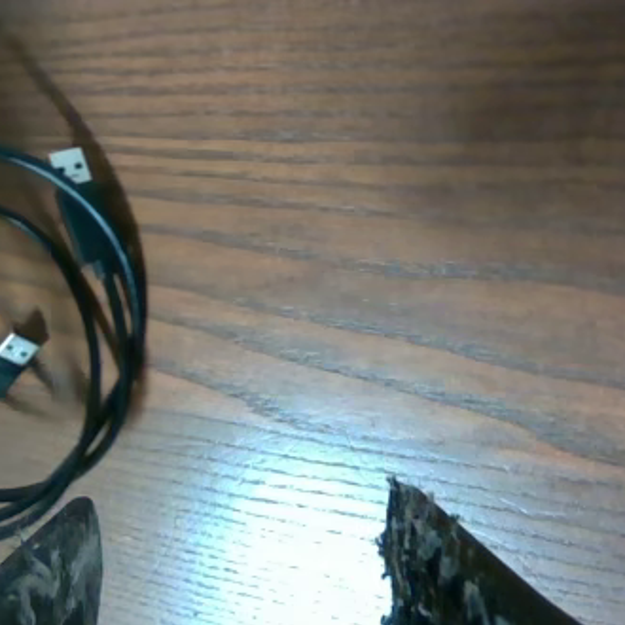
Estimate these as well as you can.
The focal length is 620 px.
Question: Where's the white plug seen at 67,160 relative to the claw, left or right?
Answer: Left, judging by the image.

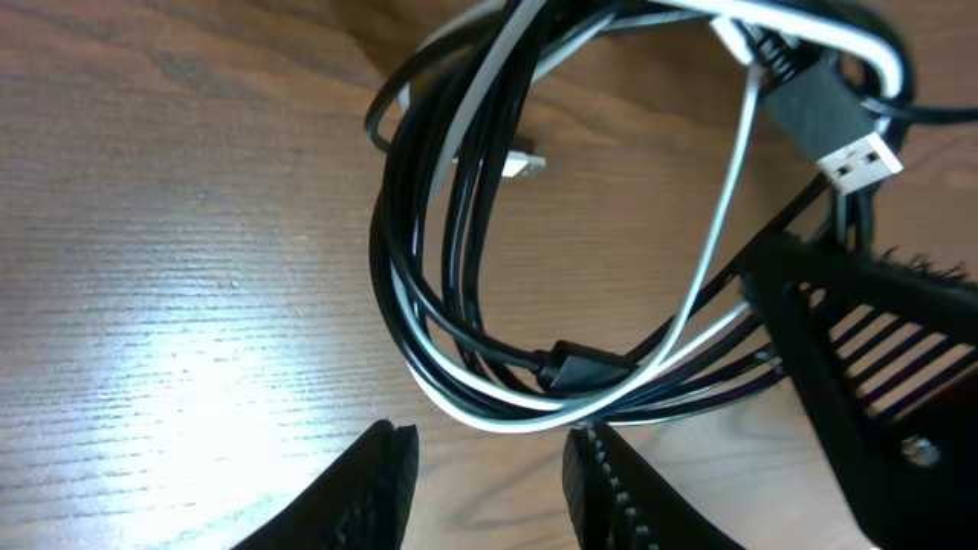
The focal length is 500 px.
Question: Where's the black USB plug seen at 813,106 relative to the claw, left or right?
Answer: Right, judging by the image.

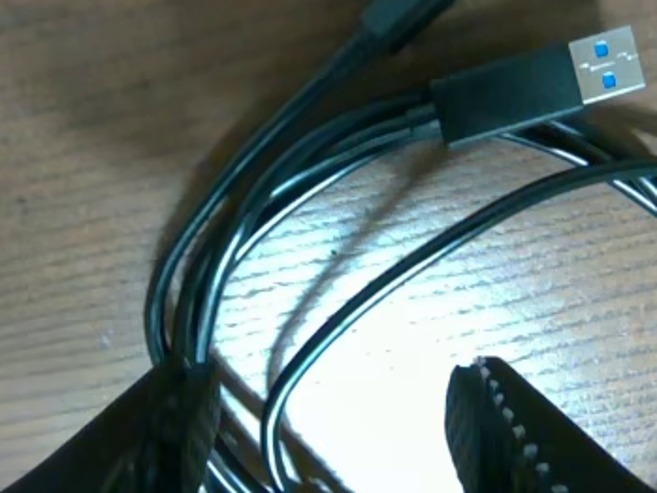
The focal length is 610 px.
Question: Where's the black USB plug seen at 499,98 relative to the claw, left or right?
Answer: Right, judging by the image.

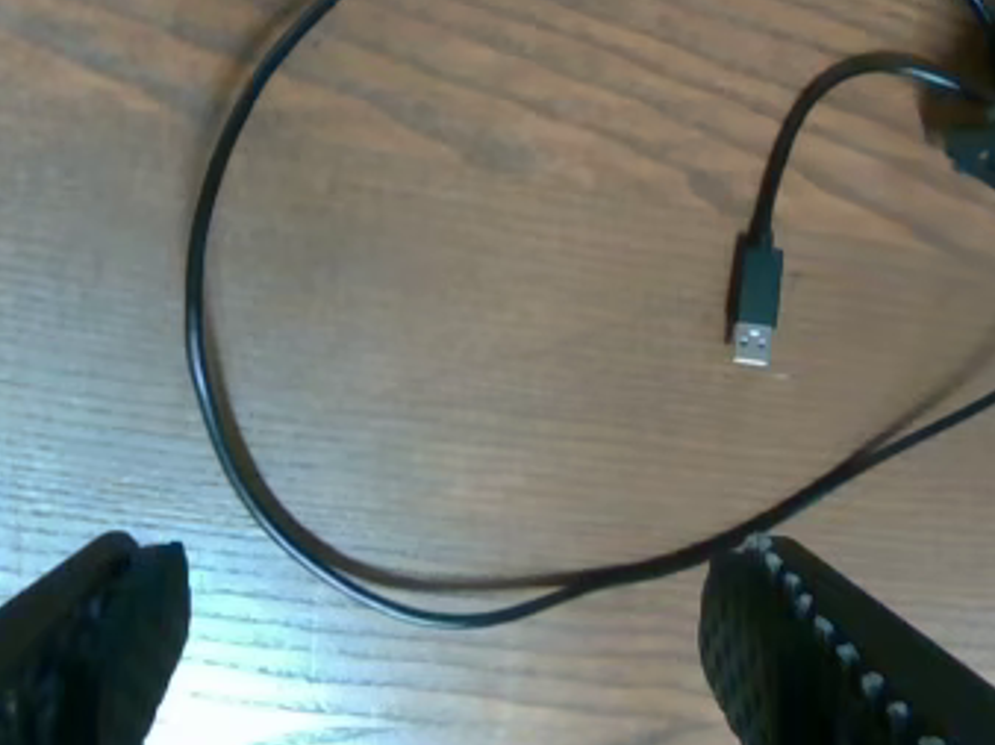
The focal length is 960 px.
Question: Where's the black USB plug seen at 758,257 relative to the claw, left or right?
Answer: Right, judging by the image.

